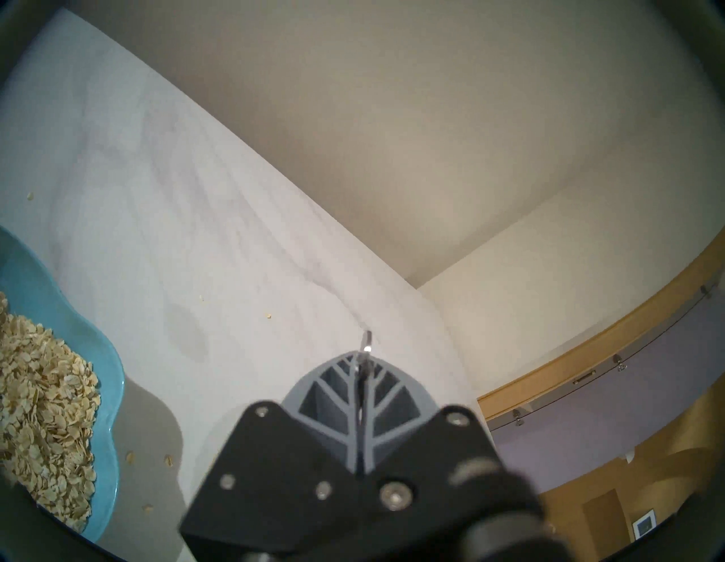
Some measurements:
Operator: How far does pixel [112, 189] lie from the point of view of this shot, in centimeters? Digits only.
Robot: 27.0
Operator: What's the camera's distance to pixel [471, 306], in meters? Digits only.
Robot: 1.169
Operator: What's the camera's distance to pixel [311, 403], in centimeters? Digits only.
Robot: 9.0
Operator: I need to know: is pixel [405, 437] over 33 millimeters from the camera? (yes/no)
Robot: Yes
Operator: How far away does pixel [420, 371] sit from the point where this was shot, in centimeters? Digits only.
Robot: 66.7
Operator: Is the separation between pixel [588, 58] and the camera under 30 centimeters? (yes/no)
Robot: No
